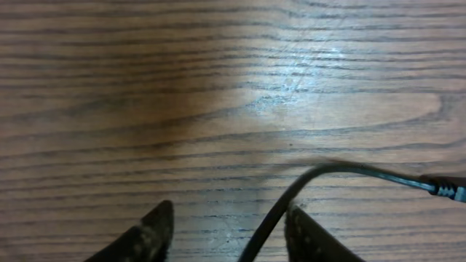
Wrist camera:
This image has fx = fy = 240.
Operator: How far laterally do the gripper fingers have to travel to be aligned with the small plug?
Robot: Right: 113 millimetres
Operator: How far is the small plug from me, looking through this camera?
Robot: 121 millimetres
